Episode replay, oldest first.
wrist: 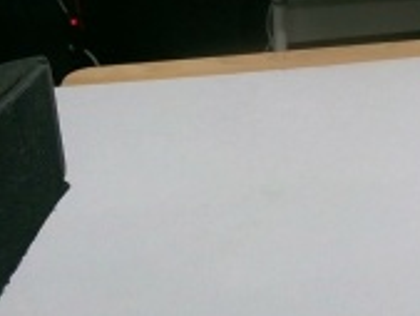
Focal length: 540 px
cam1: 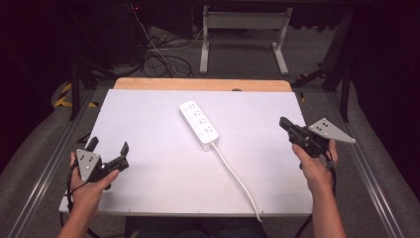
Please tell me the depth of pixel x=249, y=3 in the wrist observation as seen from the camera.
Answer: 2.03 m
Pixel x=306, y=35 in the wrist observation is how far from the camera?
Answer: 1.94 m
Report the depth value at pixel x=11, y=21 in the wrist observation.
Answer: 1.48 m
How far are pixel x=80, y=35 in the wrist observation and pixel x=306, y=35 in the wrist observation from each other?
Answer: 0.90 m
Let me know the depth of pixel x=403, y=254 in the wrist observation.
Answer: 0.24 m
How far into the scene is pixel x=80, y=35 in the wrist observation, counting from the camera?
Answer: 2.17 m
